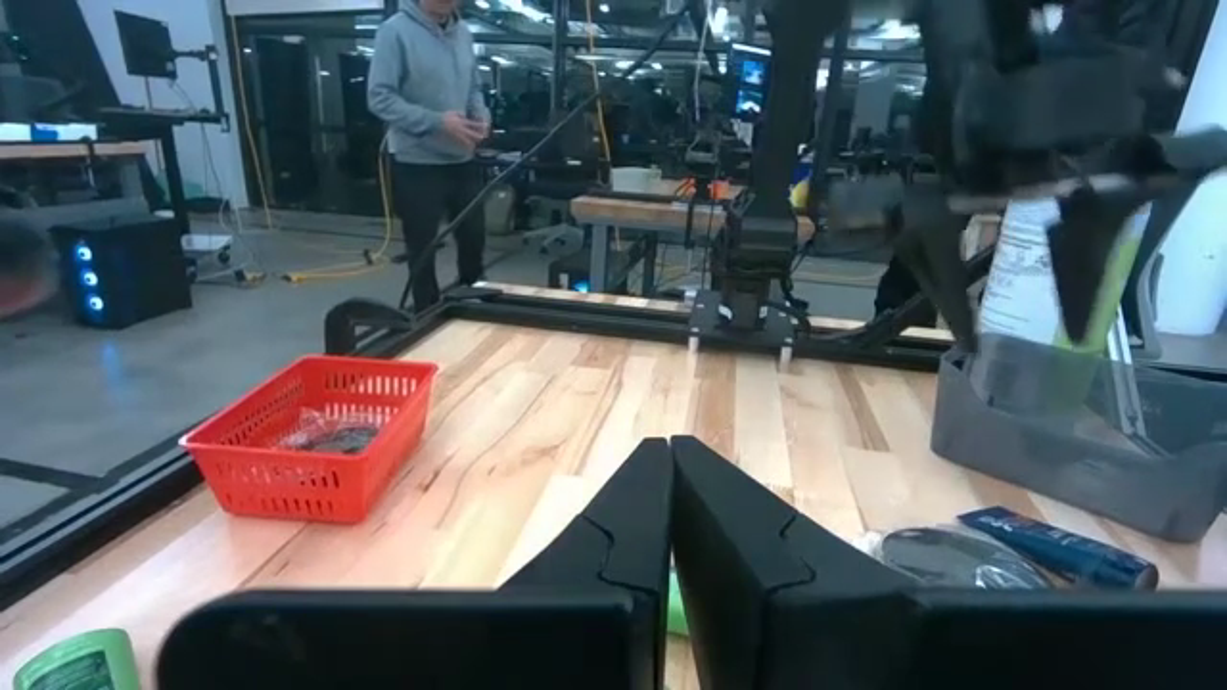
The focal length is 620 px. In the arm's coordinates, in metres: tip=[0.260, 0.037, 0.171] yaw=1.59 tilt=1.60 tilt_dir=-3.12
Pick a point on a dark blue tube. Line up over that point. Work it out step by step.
Dark blue tube: at (1093, 564)
Going straight down, the gripper lands: below the picture
Offset right in the picture ~ 0.285 m
Offset up in the picture ~ 0.210 m
Picture right, in the arm's axes = (cos(yaw), sin(yaw)) = (cos(1.59), sin(1.59)) = (-0.019, 1.000)
Picture up, in the arm's axes = (-sin(yaw), cos(yaw)) = (-1.000, -0.019)
Move = offset right * picture right + offset up * picture up = 0.285 * (-0.019, 1.000) + 0.210 * (-1.000, -0.019) = (-0.215, 0.281) m
Target = tip + move = (0.260, 0.037) + (-0.215, 0.281) = (0.045, 0.318) m
Distance to move = sqrt((-0.215)**2 + 0.281**2) = 0.354 m
Lined up to begin with (within 0.02 m)? 0.354 >= 0.02, so no
